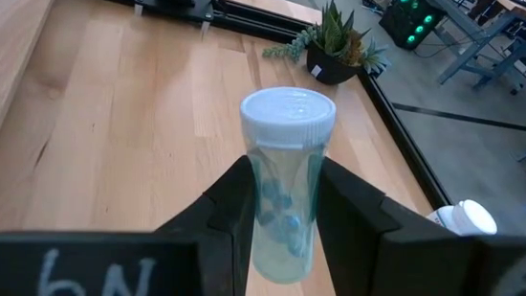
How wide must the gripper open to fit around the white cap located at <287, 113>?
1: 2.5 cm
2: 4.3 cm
1

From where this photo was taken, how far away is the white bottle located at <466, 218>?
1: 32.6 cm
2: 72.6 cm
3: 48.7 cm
1

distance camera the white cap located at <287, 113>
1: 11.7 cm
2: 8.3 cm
2

